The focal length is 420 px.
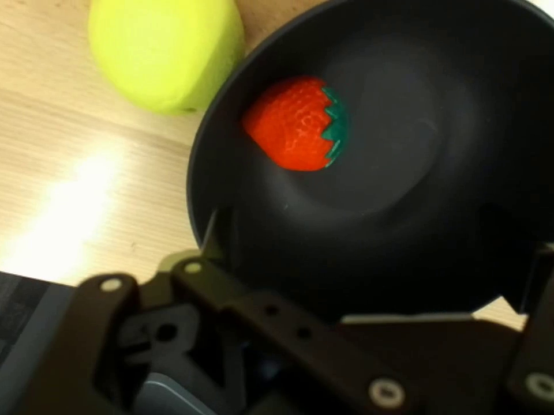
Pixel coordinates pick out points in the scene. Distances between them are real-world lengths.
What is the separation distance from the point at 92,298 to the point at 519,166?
18.9 cm

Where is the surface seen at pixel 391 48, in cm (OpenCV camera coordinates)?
(5.3, -7.3, 19.3)

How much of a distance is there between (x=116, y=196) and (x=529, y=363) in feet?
0.746

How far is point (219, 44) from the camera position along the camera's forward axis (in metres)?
0.158

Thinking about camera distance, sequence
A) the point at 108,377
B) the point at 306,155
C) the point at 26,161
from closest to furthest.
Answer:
the point at 108,377 → the point at 306,155 → the point at 26,161

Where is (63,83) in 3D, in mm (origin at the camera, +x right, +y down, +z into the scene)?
(-109, -63, 220)

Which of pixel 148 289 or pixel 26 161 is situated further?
pixel 26 161

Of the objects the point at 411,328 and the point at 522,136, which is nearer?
the point at 411,328

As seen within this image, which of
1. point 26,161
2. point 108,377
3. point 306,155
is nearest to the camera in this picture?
point 108,377

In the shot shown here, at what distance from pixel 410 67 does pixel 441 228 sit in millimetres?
86

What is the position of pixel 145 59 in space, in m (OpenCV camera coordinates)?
(-0.046, -0.052, 0.152)

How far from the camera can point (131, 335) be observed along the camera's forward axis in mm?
96

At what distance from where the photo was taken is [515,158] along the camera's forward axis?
0.197 meters

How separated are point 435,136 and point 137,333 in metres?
0.179

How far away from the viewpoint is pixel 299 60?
0.176 m

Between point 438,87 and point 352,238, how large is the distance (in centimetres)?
9.1

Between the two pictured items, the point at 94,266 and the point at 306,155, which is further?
the point at 94,266

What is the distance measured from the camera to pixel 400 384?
68 millimetres

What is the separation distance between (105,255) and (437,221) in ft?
0.659

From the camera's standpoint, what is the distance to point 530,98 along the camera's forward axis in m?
0.179

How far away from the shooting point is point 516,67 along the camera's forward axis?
0.565 feet

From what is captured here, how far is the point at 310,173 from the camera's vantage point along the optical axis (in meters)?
0.230

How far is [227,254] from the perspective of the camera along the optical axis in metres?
0.124
